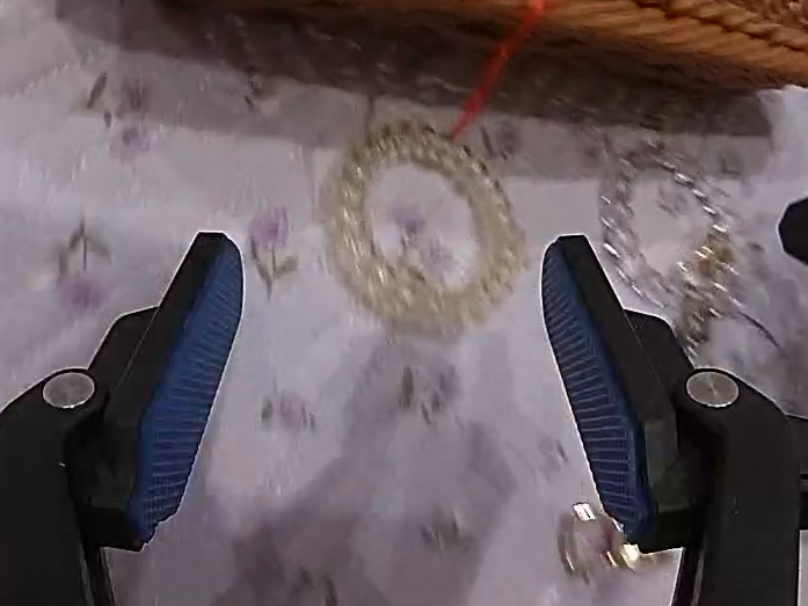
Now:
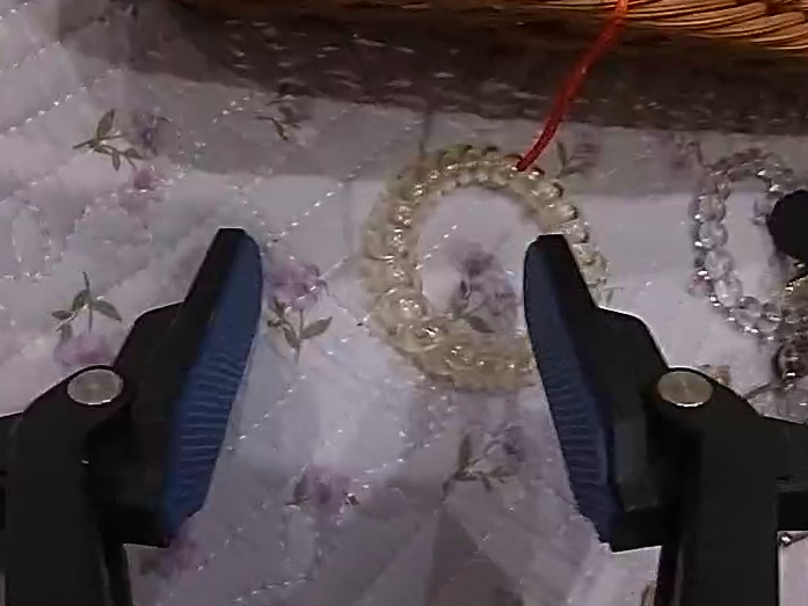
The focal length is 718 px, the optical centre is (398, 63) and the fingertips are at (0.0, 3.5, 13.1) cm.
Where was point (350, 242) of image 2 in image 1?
[311, 197]
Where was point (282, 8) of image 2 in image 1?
[250, 2]
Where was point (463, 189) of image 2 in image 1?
[403, 161]
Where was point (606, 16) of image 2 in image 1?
[530, 21]
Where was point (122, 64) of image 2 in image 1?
[112, 41]
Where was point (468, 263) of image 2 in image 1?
[407, 223]
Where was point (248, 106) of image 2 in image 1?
[221, 80]
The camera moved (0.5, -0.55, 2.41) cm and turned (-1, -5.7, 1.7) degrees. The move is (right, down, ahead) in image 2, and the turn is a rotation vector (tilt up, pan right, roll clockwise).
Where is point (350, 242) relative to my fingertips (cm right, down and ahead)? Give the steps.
In image 1: (311, 197)
Lens distortion: small
Corrected for the turn = (311, 197) rotated by (1, 5.7, -1.7) degrees = (387, 185)
Disparity in y = 185 - 242 = -57 px
Pixels from centre = 185 - 63 = 122 px
Depth = (focal length * move down - pixels from centre * move ahead) / disparity = (718 * (-0.55) - 122 * 2.41) / (-57) = (-394.9 - 294.02) / (-57) = -688.92 / (-57) = 12.1 cm
Right of the camera = (x - centre x) * depth / focal length = (350 - 398) * 12.1 / 718 = -0.8 cm
Down from the camera = (y - centre y) * depth / focal length = (242 - 63) * 12.1 / 718 = 3.0 cm
Offset = (right, down, depth) - fingertips = (-0.8, 3.0, 12.1) - (0.0, 3.5, 13.1) = (-0.8, -0.5, -1.0) cm
Between the fingers? yes
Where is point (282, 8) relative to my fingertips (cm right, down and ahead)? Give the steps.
In image 1: (250, 2)
Lens distortion: small
Corrected for the turn = (250, 2) rotated by (1, 5.7, -1.7) degrees = (321, -6)
Disparity in x = 321 - 282 = 39 px
Pixels from centre = 321 - 398 = -77 px
Depth = (focal length * move right - pixels from centre * move ahead) / disparity = (718 * 0.5 - (-77) * 2.41) / 39 = (359 - (-185.57)) / 39 = 544.57 / 39 = 14.0 cm
Right of the camera = (x - centre x) * depth / focal length = (282 - 398) * 14.0 / 718 = -2.3 cm
Down from the camera = (y - centre y) * depth / focal length = (8 - 63) * 14.0 / 718 = -1.1 cm
Offset = (right, down, depth) - fingertips = (-2.3, -1.1, 14.0) - (0.0, 3.5, 13.1) = (-2.3, -4.6, 0.9) cm
Between the fingers? no
